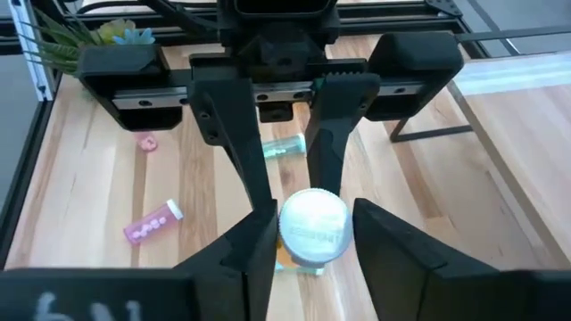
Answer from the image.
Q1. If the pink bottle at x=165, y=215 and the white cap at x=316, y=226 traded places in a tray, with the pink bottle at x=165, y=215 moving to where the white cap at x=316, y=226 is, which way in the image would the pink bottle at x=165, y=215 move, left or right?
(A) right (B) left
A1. A

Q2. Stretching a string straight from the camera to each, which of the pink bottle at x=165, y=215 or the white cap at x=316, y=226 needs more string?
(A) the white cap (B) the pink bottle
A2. B

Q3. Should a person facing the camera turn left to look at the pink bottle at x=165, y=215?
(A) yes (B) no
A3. B

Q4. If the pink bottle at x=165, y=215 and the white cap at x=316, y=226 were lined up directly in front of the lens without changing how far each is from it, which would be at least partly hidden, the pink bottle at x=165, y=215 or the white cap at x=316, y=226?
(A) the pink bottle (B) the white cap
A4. A

